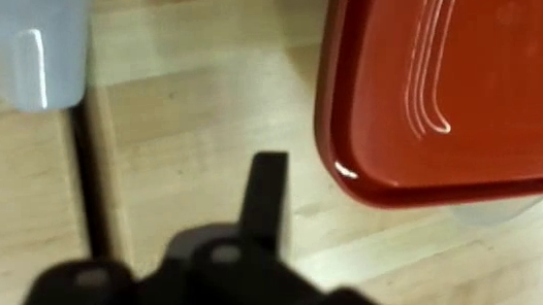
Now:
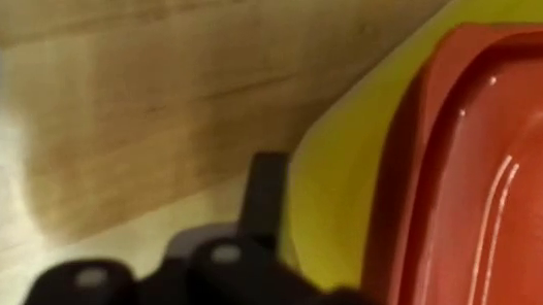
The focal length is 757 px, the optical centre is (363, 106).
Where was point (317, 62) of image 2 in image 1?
out of view
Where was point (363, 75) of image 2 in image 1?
out of view
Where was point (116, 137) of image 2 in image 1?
out of view
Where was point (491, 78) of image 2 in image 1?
out of view
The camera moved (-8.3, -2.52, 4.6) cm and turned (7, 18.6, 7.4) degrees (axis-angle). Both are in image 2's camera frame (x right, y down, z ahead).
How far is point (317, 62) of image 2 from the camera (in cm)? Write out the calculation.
Match in image 1: out of view, so can't triangulate
Depth ≈ 24.1 cm
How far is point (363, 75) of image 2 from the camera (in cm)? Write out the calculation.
Match in image 1: out of view, so can't triangulate
Depth ≈ 26.2 cm
